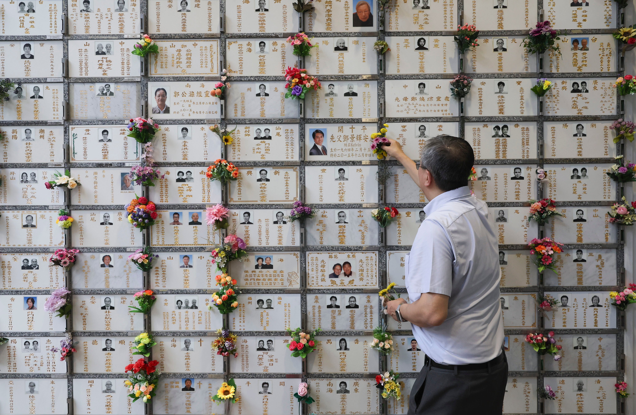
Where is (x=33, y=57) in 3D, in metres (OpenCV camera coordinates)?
(-2.57, -1.36, 2.96)

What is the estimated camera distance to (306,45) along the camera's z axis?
2803 millimetres

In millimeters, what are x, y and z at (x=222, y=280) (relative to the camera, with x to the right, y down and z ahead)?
(-822, 626, 2818)

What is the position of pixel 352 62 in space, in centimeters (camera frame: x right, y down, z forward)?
(31, -130, 291)

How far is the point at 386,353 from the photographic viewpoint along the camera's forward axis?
2.84 meters

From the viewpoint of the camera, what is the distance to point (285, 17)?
2.91m

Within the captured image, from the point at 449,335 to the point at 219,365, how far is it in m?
2.07

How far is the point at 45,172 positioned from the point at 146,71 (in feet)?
4.25

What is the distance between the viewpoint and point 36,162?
2.97 m

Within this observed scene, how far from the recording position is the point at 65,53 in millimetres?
2949

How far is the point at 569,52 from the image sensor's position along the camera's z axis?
9.55 feet

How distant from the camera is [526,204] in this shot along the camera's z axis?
292 centimetres

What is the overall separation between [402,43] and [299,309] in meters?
2.54

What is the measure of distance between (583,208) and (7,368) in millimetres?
5373

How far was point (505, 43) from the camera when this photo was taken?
2904mm

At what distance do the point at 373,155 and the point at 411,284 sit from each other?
1394 mm

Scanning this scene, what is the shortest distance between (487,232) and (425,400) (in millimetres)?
1070

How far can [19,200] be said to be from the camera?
9.74 ft
